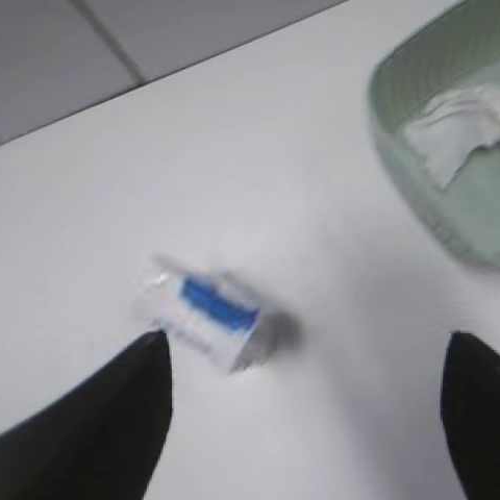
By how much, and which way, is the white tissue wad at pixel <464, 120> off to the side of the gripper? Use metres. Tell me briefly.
Should be 0.121 metres right.
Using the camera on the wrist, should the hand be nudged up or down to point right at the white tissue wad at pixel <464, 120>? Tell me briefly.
Up, in the image.
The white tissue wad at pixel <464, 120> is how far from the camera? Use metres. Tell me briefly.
Somewhere near 0.380 metres.
